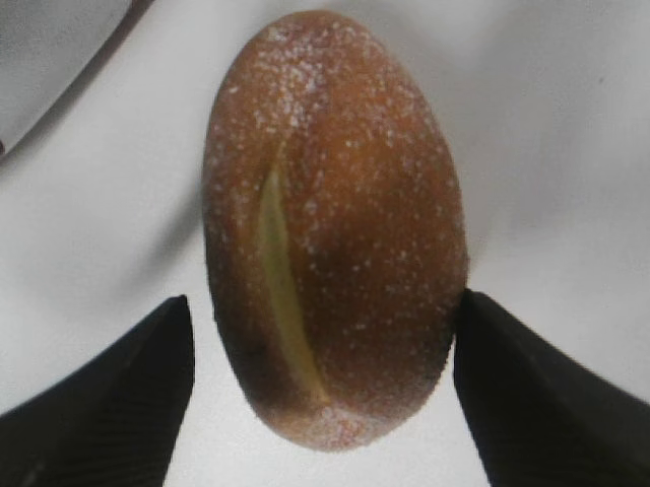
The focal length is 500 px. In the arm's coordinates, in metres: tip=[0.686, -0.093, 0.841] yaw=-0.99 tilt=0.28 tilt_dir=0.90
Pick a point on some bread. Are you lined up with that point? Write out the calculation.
Bread: at (335, 228)
Spot straight below the gripper: (322, 329)
Gap right in the picture ≈ 0.004 m
Gap up in the picture ≈ 0.027 m
Picture right, in the arm's axes = (cos(yaw), sin(yaw)) = (cos(-0.99), sin(-0.99)) = (0.549, -0.836)
Picture up, in the arm's axes = (-sin(yaw), cos(yaw)) = (0.836, 0.549)
Move = gap right * picture right + gap up * picture up = 0.004 * (0.549, -0.836) + 0.027 * (0.836, 0.549) = (0.025, 0.011) m
New position = tip + move = (0.686, -0.093) + (0.025, 0.011) = (0.711, -0.082) m
Length of the move = sqrt(0.025^2 + 0.011^2) = 0.027 m
Lined up (within 0.02 m)? 0.027 >= 0.02, so no
